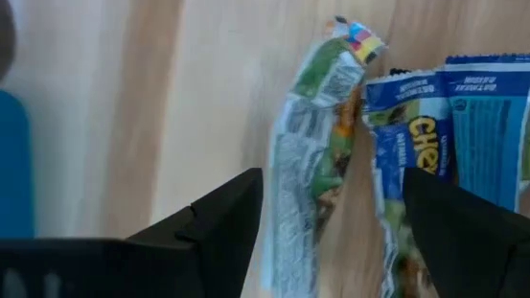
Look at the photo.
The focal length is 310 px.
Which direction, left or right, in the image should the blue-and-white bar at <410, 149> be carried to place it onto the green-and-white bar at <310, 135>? left
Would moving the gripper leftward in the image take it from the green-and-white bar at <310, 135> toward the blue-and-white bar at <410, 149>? no
